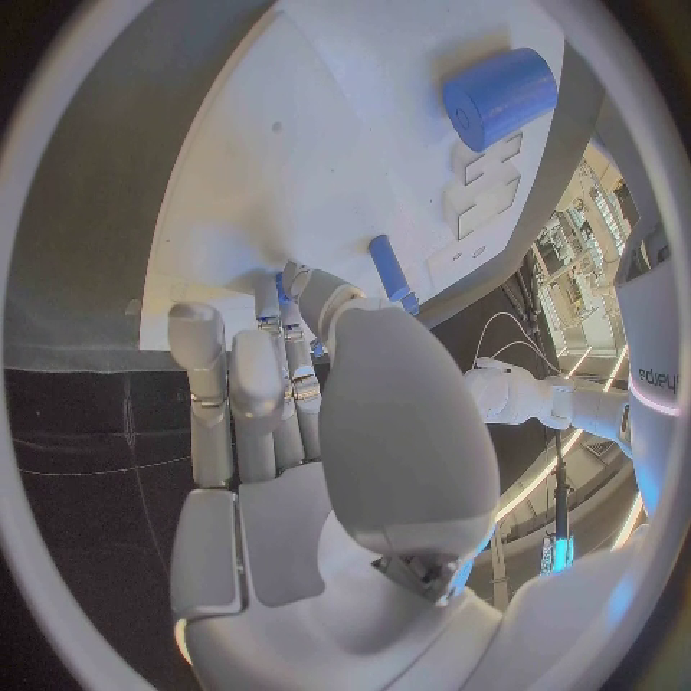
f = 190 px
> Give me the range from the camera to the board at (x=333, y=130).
7.0 cm
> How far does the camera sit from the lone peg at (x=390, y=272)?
12.8 cm
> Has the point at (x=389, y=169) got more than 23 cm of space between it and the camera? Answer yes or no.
no
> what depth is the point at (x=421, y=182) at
11.2 cm
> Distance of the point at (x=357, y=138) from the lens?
7.7 cm
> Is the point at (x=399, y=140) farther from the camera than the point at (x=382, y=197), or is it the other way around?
the point at (x=382, y=197)
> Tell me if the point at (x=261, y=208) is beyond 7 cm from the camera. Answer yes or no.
yes
